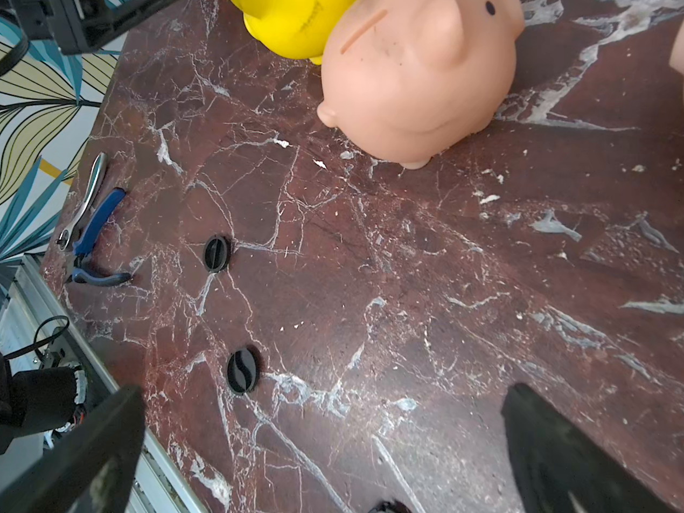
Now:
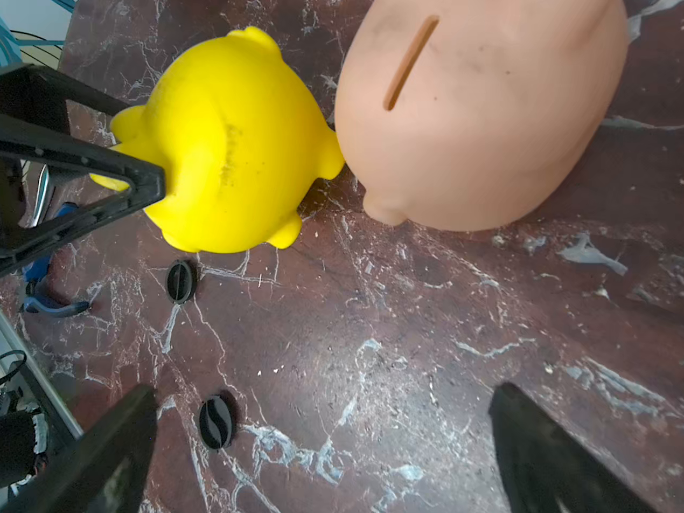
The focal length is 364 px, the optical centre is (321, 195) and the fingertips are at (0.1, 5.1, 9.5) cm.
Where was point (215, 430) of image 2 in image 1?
[240, 378]
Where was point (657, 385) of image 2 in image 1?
[600, 324]
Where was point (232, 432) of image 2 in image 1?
[256, 379]
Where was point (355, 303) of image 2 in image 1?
[366, 268]
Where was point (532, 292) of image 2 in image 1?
[508, 256]
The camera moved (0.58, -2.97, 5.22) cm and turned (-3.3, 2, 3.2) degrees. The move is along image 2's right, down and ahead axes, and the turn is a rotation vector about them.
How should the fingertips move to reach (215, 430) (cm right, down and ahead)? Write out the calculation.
Match in image 1: (240, 378)
Lens distortion: small
Corrected for the turn = (240, 378) rotated by (3.3, -2, -3.2) degrees = (239, 358)
Parallax in y = 358 - 430 = -72 px
Pixels from centre = 358 - 195 = 163 px
Depth = (focal length · move down - pixels from centre · move ahead) / parallax = (364 · (-2.97) - 163 · 5.22) / (-72) = (-1081.08 - 850.86) / (-72) = -1931.94 / (-72) = 26.8 cm
Right of the camera ≈ -7.8 cm
Down from the camera ≈ 16.2 cm
Offset = (right, down, depth) - fingertips = (-7.8, 16.2, 26.8) - (0.1, 5.1, 9.5) = (-7.9, 11.1, 17.3) cm
Is that point where the fingertips would close? no
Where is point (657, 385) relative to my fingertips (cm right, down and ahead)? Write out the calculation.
Match in image 1: (600, 324)
Lens distortion: small
Corrected for the turn = (600, 324) rotated by (3.3, -2, -3.2) degrees = (582, 283)
Parallax in y = 283 - 385 = -102 px
Pixels from centre = 283 - 195 = 88 px
Depth = (focal length · move down - pixels from centre · move ahead) / parallax = (364 · (-2.97) - 88 · 5.22) / (-102) = (-1081.08 - 459.36) / (-102) = -1540.44 / (-102) = 15.1 cm
Right of the camera ≈ 14.0 cm
Down from the camera ≈ 7.4 cm
Offset = (right, down, depth) - fingertips = (14.0, 7.4, 15.1) - (0.1, 5.1, 9.5) = (13.9, 2.3, 5.6) cm
Is that point where the fingertips would close? no
